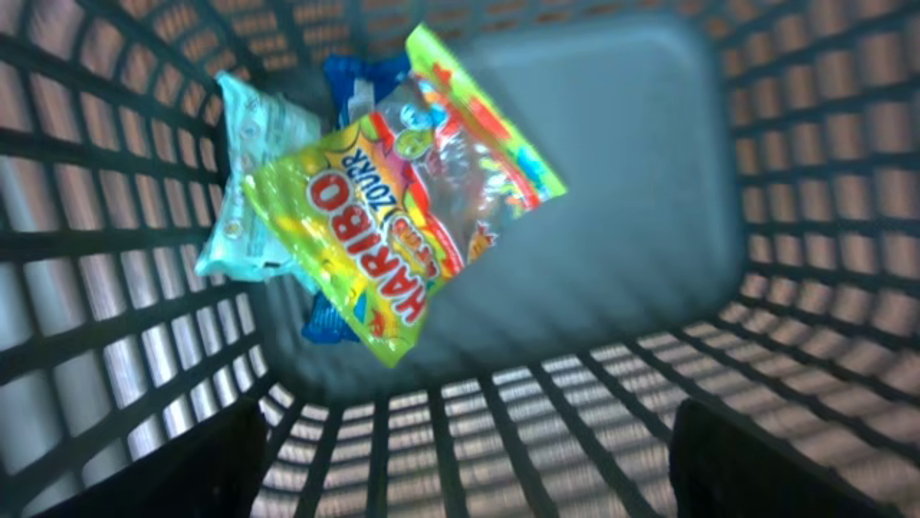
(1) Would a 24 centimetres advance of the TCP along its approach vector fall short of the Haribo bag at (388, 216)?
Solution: no
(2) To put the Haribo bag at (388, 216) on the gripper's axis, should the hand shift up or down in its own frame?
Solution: down
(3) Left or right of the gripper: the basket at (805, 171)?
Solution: right
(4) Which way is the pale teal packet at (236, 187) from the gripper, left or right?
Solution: left
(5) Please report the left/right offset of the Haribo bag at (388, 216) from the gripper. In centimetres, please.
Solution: left 4.1 centimetres
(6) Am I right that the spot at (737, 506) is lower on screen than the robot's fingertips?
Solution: yes
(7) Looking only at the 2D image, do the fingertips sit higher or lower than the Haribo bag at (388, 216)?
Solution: lower
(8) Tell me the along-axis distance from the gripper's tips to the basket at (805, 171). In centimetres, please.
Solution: 21.4 centimetres
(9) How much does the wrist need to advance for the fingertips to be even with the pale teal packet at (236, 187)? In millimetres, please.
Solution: 184 millimetres
